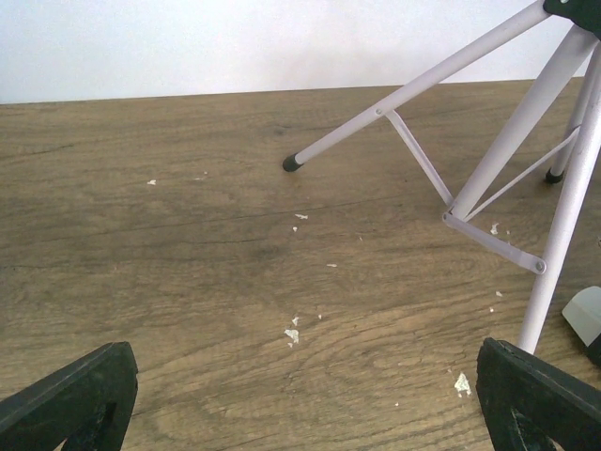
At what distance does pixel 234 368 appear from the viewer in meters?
0.330

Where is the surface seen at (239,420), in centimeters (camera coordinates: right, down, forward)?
(-5.4, 16.1, 30.7)

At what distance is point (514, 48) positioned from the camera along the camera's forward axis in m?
0.581

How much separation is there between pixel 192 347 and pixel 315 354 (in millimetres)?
115

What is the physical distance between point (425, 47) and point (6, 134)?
0.590 metres

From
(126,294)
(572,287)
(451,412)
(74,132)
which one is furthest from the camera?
(74,132)

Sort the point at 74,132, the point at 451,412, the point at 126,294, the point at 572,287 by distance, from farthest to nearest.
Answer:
1. the point at 74,132
2. the point at 572,287
3. the point at 126,294
4. the point at 451,412

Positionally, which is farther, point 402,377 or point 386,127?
point 386,127

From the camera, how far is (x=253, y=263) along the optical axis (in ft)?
1.282

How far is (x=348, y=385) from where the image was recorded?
33.0cm

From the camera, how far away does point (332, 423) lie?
31.2 centimetres

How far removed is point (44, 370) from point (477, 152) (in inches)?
22.11

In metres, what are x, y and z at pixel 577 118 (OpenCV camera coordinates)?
(0.263, -0.106, 0.350)

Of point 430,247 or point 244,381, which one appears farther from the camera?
point 430,247

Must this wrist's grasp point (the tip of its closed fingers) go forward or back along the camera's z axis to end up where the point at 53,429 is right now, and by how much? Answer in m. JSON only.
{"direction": "back", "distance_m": 0.030}

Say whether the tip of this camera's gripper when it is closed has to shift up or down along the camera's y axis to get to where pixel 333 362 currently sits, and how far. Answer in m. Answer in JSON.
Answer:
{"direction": "down", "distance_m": 0.089}

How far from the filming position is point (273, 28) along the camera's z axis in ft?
1.593

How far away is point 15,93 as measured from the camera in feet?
1.611

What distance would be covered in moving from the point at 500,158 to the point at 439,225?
13.7cm

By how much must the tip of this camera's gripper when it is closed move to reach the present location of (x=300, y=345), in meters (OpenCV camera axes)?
(-0.005, 0.075, 0.251)

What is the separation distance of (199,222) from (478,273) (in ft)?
1.038

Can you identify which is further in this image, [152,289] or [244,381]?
[152,289]

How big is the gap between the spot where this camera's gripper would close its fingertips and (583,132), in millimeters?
239

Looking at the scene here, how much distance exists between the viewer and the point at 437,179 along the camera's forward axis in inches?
15.33

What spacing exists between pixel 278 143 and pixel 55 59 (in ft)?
0.992

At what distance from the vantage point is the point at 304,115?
1.746 ft

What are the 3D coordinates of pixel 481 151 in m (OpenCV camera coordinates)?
(0.251, -0.109, 0.519)
